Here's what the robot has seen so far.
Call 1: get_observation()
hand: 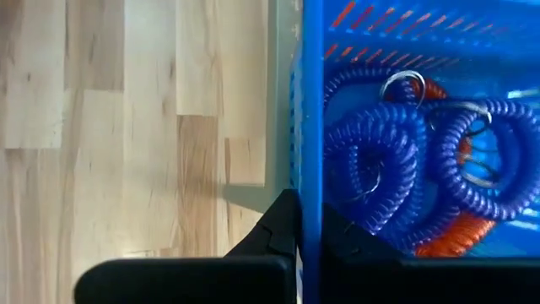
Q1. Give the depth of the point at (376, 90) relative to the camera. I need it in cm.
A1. 17.1

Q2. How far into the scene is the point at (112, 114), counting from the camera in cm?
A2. 23.2

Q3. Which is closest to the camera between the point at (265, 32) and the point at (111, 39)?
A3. point at (111, 39)

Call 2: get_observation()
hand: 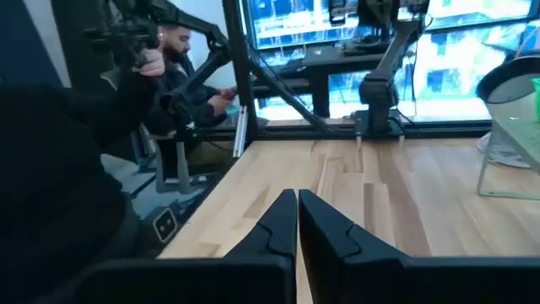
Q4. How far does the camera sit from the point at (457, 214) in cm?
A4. 43.1

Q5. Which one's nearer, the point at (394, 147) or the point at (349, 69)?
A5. point at (394, 147)

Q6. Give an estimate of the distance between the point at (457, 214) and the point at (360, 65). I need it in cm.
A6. 80.0

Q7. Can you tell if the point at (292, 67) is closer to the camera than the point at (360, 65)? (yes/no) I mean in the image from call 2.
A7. no

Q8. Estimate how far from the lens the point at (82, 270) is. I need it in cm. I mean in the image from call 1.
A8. 21.0

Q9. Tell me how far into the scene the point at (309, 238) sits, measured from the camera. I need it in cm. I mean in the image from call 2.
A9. 8.2

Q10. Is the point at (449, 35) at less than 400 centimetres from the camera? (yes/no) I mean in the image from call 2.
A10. yes

